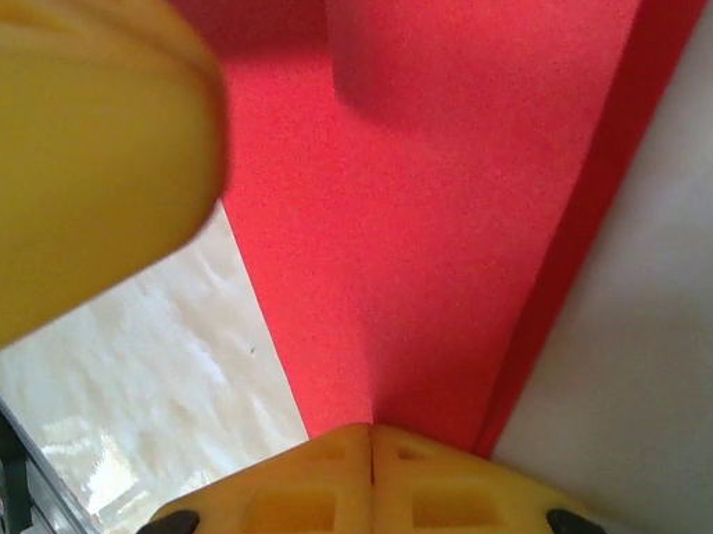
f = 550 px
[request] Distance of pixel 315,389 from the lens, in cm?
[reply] 10.2cm
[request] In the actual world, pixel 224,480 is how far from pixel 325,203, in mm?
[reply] 44mm
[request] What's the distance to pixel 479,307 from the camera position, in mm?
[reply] 75mm
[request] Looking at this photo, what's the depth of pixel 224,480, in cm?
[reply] 7.3cm
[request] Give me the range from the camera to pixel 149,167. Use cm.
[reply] 4.3cm
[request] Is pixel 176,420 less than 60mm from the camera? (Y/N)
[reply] N
